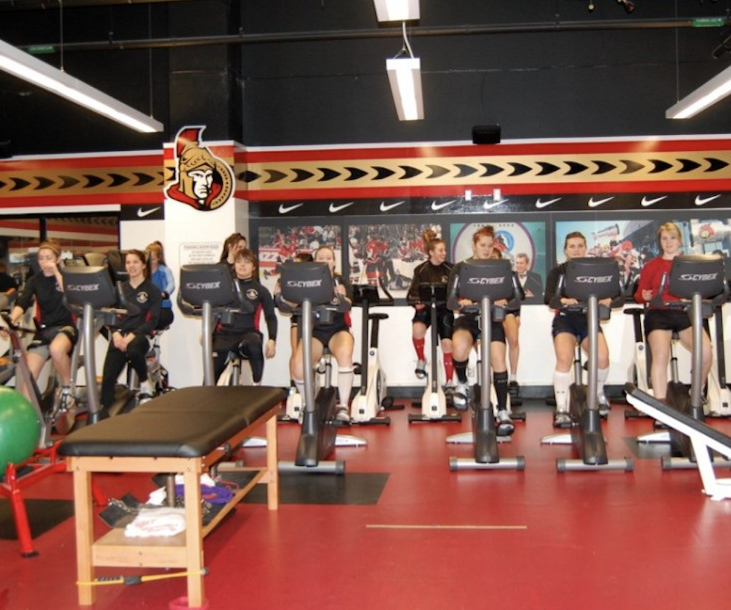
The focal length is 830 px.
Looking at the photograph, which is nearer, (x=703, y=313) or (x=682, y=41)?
(x=703, y=313)

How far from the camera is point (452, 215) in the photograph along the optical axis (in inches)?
366

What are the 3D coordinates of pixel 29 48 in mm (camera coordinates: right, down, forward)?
(-3472, -2647, 8547)

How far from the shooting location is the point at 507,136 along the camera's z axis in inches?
367

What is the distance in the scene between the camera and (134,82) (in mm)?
10055

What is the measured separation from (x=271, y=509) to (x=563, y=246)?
17.7 ft

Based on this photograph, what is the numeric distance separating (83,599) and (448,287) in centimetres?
329

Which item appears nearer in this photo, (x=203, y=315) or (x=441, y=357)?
(x=203, y=315)

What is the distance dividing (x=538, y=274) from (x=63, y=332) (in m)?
4.98

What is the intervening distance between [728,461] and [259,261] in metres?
5.68

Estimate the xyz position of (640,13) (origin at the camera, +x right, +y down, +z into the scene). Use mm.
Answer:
(3079, -3256, 9258)

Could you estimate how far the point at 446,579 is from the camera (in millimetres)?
3674

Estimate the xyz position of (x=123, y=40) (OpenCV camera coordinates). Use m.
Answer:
(-2.68, -2.93, 9.18)

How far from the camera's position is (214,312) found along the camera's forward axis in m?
5.68

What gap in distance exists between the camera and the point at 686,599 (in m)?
3.40

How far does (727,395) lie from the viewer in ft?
24.6

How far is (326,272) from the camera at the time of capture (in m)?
5.45

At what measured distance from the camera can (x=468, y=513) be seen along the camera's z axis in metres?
4.68

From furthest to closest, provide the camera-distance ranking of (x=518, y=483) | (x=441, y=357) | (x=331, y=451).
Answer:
(x=441, y=357) > (x=331, y=451) > (x=518, y=483)

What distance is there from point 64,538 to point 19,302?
321 cm

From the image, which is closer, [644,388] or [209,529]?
[209,529]

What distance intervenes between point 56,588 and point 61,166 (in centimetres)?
732

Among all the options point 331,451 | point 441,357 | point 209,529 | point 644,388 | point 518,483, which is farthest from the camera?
point 441,357
